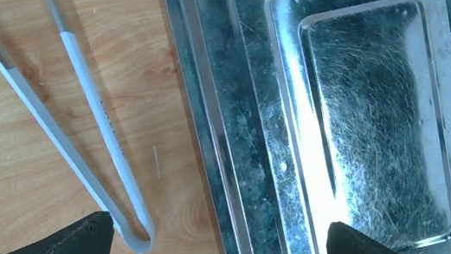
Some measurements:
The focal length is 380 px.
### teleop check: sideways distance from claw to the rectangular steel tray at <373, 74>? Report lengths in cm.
right: 10.5 cm

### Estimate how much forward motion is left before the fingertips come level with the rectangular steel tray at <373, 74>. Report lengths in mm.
144 mm

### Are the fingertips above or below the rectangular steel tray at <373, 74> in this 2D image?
below

